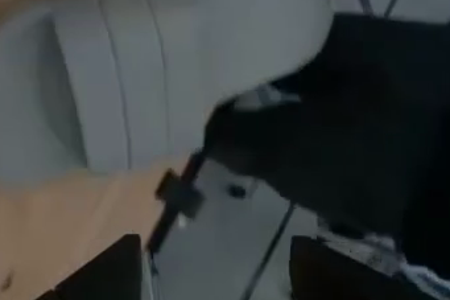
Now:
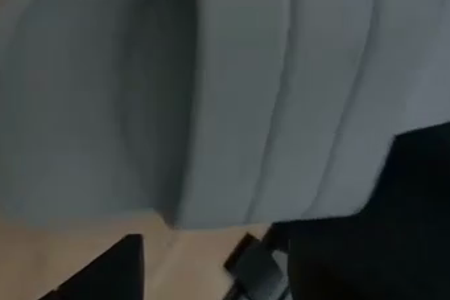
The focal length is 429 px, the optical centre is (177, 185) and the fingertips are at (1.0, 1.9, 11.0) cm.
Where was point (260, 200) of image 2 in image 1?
[132, 154]
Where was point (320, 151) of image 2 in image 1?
[158, 125]
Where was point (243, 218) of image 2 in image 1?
[127, 165]
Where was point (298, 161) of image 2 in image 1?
[146, 133]
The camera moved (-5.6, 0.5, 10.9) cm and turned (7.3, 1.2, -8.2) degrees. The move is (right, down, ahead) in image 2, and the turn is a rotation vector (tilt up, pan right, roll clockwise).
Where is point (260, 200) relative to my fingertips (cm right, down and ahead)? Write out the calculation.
In image 1: (132, 154)
Lens distortion: small
Corrected for the turn = (132, 154) rotated by (-7.3, -1.2, 8.2) degrees = (124, 202)
Shift in x = 124 - 260 = -136 px
Pixels from centre = 124 - 177 = -53 px
Depth = (focal length * move right - pixels from centre * move ahead) / shift = (429 * (-5.6) - (-53) * 10.9) / (-136) = (-2402.4 - (-577.7)) / (-136) = -1824.7 / (-136) = 13.4 cm
Right of the camera = (x - centre x) * depth / focal length = (260 - 177) * 13.4 / 429 = 2.6 cm
Down from the camera = (y - centre y) * depth / focal length = (200 - 185) * 13.4 / 429 = 0.5 cm
From the fingertips = (right, down, depth) - fingertips = (2.6, 0.5, 13.4) - (1.0, 1.9, 11.0) = (1.6, -1.4, 2.4) cm
Between the fingers? no
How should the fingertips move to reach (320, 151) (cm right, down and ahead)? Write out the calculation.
In image 1: (158, 125)
Lens distortion: small
Corrected for the turn = (158, 125) rotated by (-7.3, -1.2, 8.2) degrees = (154, 177)
Shift in x = 154 - 320 = -166 px
Pixels from centre = 154 - 177 = -23 px
Depth = (focal length * move right - pixels from centre * move ahead) / shift = (429 * (-5.6) - (-23) * 10.9) / (-166) = (-2402.4 - (-250.7)) / (-166) = -2151.7 / (-166) = 13.0 cm
Right of the camera = (x - centre x) * depth / focal length = (320 - 177) * 13.0 / 429 = 4.3 cm
Down from the camera = (y - centre y) * depth / focal length = (151 - 185) * 13.0 / 429 = -1.0 cm
From the fingertips = (right, down, depth) - fingertips = (4.3, -1.0, 13.0) - (1.0, 1.9, 11.0) = (3.3, -2.9, 2.0) cm
Between the fingers? no
